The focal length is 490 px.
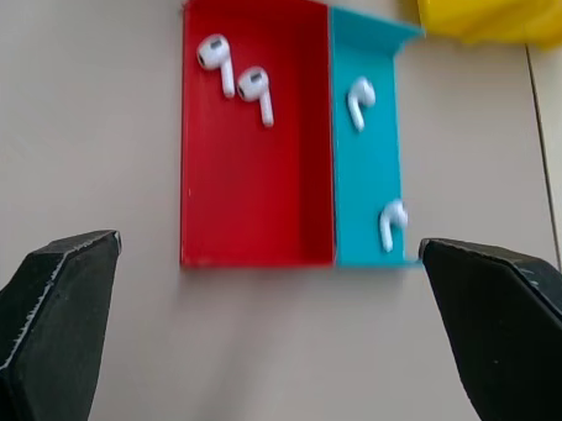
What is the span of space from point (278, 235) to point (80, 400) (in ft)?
0.651

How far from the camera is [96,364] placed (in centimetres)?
8.3

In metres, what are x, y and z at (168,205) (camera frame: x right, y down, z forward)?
(-0.057, -0.003, 0.245)

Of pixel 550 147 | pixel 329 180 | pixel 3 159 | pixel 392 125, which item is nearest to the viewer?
pixel 3 159

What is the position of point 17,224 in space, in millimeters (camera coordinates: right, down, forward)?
(-117, 6, 209)

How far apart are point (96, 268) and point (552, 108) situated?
1.374 ft

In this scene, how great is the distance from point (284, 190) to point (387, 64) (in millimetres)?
119

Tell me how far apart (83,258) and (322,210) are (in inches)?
7.57

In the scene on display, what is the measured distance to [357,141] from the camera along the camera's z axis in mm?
305

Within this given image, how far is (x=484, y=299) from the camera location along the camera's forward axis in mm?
83

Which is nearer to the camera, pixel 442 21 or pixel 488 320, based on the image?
pixel 488 320

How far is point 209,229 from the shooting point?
25.0 centimetres

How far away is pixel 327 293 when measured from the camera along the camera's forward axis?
28.0 cm

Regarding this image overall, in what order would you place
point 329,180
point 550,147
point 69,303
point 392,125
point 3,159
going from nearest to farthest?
point 69,303
point 3,159
point 329,180
point 392,125
point 550,147

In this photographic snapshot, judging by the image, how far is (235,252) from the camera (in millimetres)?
255

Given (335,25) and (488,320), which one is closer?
(488,320)

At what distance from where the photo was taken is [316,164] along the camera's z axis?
27.0cm

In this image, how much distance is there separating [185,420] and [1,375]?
196mm

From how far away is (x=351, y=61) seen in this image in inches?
12.32

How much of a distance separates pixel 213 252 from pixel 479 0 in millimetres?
224

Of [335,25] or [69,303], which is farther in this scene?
[335,25]

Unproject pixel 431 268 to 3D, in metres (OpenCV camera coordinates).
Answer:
(0.031, 0.012, 0.104)

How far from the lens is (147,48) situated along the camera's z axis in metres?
0.254
